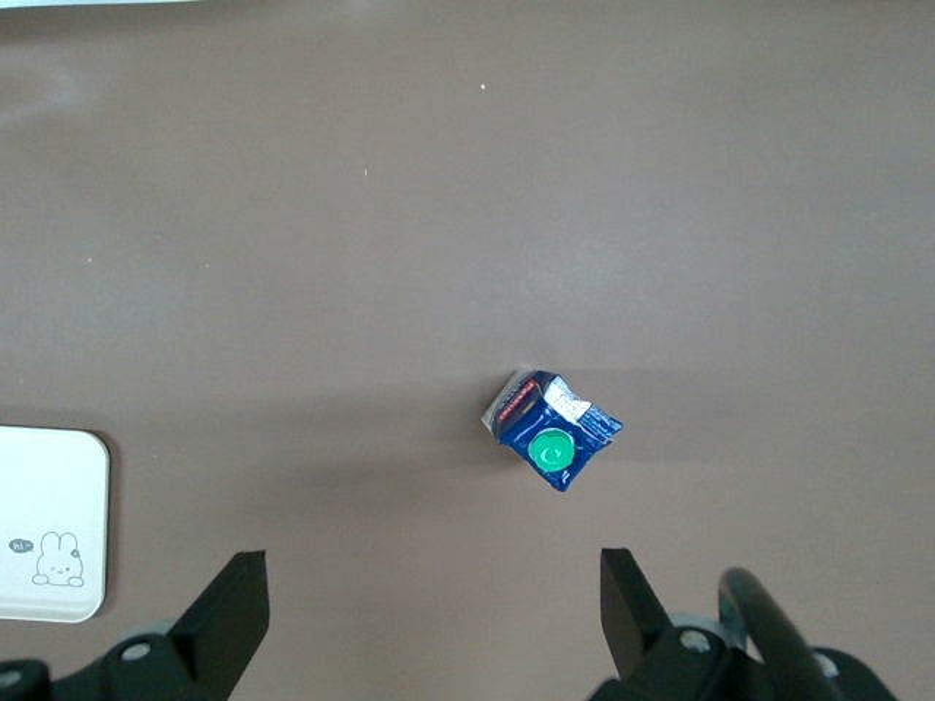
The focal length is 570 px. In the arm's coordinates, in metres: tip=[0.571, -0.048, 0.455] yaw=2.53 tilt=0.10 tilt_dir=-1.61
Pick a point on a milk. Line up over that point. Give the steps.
Milk: pixel (554, 430)
Spot straight below the gripper: (480, 392)
Gap right in the image ≈ 0.061 m
Gap up in the image ≈ -0.007 m
Image right, in the arm's axes = (cos(yaw), sin(yaw)) = (cos(2.53), sin(2.53)) = (-0.819, 0.574)
Image up, in the arm's axes = (-sin(yaw), cos(yaw)) = (-0.574, -0.819)
Move = gap right × image right + gap up × image up = 0.061 × (-0.819, 0.574) + (-0.007) × (-0.574, -0.819) = (-0.046, 0.041) m
Goal = tip + move = (0.571, -0.048) + (-0.046, 0.041) = (0.525, -0.007) m
Distance to move = √((-0.046)² + 0.041²) = 0.062 m
Lined up to begin with (within 0.02 m)? 0.062 ≥ 0.02, so no
